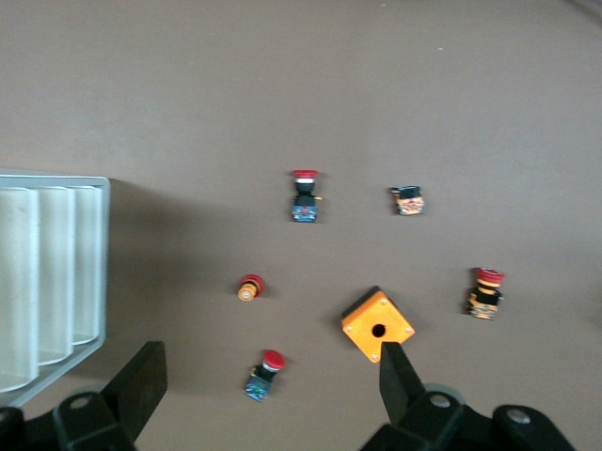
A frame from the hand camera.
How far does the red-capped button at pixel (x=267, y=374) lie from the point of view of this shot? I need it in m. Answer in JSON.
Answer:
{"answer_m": 0.587}
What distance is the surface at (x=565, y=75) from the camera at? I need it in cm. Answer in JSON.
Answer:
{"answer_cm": 52.7}
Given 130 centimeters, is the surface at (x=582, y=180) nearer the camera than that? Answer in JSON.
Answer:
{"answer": true}
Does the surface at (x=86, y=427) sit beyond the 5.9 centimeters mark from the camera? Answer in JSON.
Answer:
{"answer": true}
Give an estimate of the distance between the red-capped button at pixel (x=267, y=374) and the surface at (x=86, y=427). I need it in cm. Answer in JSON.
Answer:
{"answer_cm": 52.9}
